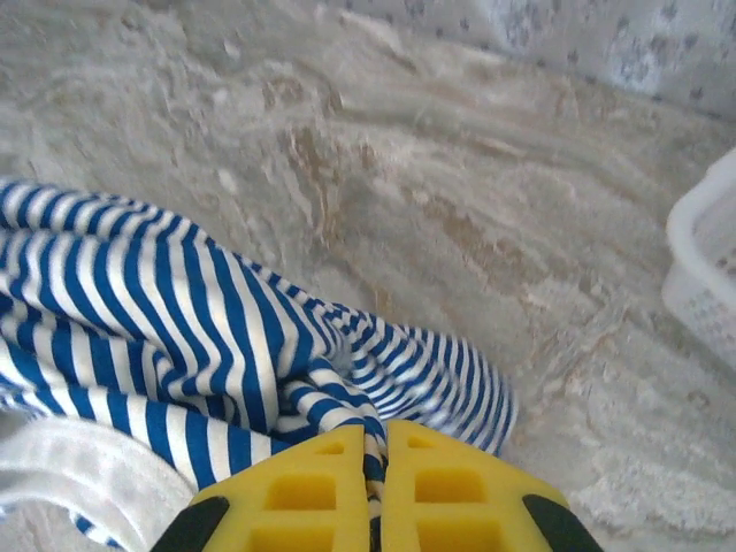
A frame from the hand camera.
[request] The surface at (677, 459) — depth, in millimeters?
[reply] 311
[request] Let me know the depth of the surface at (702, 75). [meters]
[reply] 0.394
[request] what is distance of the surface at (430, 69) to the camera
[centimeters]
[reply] 46.8
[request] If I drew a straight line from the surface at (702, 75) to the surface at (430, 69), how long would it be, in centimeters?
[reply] 24.5
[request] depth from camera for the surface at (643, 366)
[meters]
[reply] 0.337
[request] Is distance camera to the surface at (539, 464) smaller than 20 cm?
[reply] No
